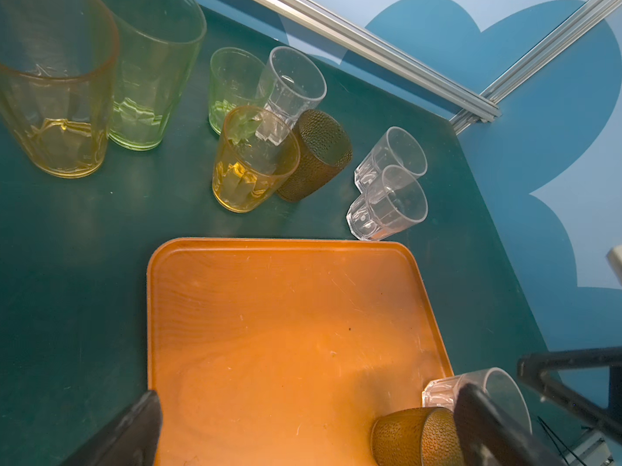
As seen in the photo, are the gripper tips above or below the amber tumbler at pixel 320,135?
below

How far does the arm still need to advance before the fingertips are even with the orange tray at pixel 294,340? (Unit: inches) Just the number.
6.9

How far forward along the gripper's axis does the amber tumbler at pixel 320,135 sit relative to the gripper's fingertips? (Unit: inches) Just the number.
11.1

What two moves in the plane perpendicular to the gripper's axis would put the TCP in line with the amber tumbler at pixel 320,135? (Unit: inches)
0.7 right / 1.2 up

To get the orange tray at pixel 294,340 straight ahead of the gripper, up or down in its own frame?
down

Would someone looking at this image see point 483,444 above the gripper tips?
no

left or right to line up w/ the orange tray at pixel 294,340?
left

